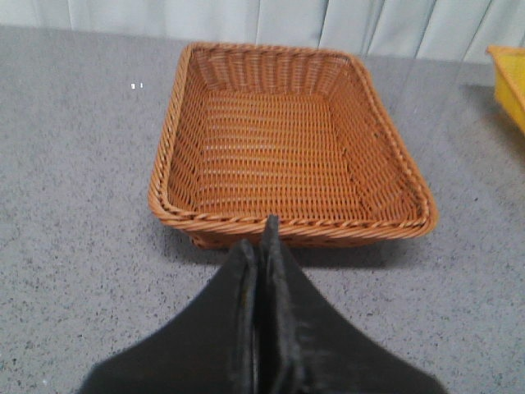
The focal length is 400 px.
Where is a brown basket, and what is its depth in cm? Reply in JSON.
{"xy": [283, 131], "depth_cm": 50.5}
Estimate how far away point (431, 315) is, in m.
0.34
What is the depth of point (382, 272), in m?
0.37
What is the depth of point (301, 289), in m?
0.08
